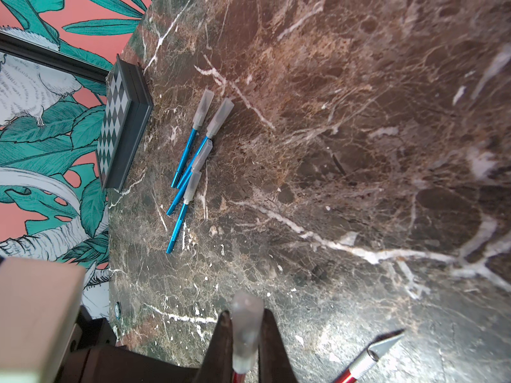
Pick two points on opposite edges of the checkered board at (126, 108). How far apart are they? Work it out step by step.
True size ≈ 25.2 cm
Edges: (116, 188), (133, 65)
Apparent size = √((133 - 116)² + (188 - 65)²) = 124 px
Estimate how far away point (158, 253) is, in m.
0.372
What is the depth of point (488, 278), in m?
0.104
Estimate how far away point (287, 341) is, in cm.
18.7
